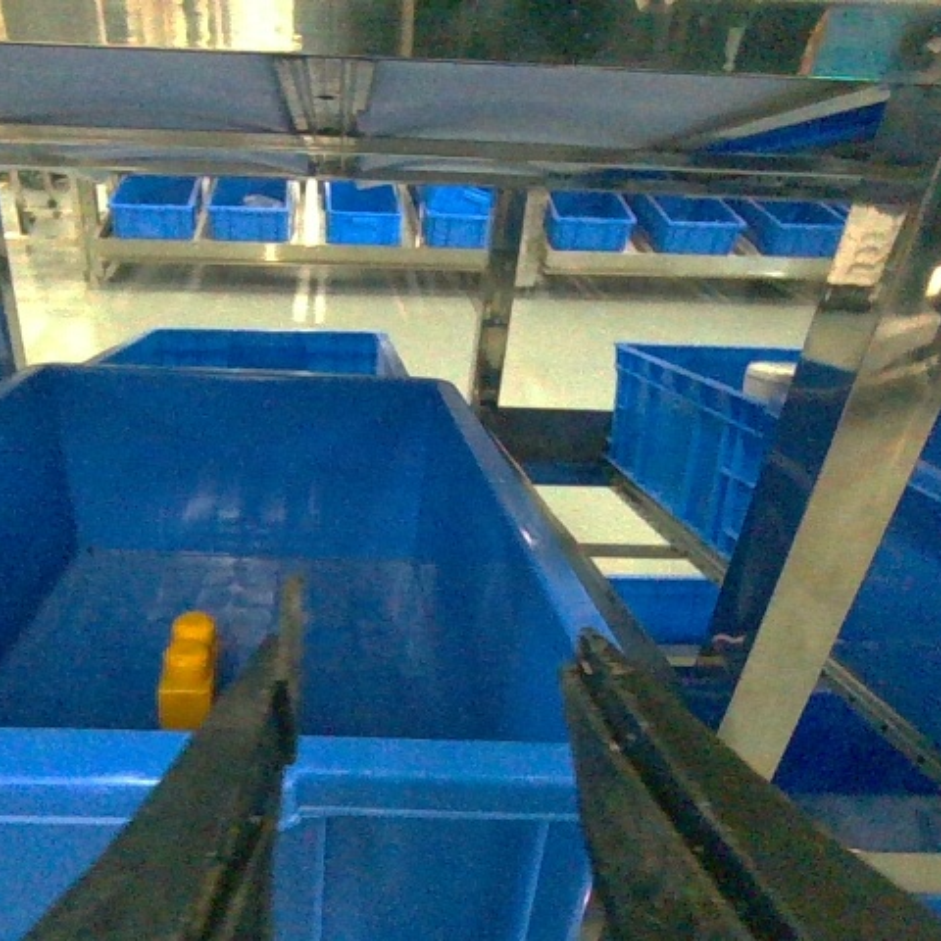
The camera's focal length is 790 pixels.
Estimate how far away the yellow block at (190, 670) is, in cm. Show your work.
Real size ≈ 3.2 cm
Edge pixels: (162, 669), (217, 672)
Size in pixels = sqrt((217 - 162)^2 + (672 - 669)^2) = 55 px
Distance from the camera = focal length * real size / size in pixels = 790 * 3.2 / 55 = 46.0 cm
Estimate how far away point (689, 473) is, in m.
0.882
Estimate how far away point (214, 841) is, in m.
0.067
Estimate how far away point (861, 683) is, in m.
0.591
